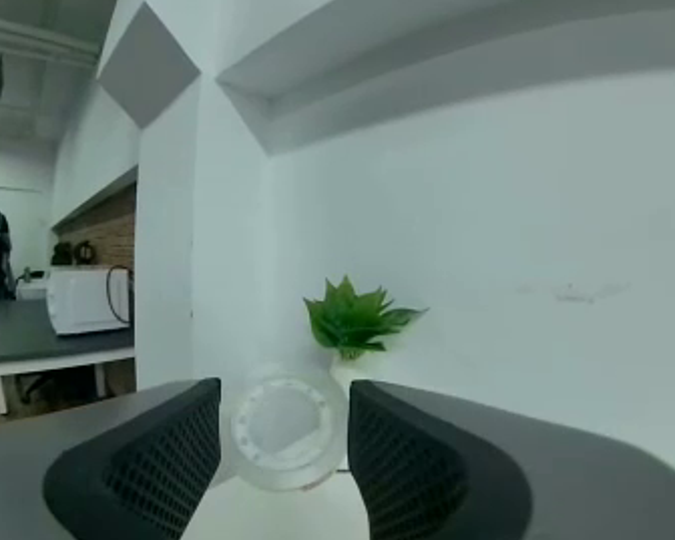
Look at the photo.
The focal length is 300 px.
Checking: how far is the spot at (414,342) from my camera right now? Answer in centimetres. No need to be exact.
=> It's about 47 centimetres away.
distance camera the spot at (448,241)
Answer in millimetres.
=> It's 431 millimetres away.
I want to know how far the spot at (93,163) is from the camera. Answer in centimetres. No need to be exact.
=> Approximately 141 centimetres.
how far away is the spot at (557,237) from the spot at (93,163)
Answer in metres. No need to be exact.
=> 2.13 metres
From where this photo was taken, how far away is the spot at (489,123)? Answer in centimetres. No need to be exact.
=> Depth: 38 centimetres.
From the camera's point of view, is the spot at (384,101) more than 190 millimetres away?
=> Yep
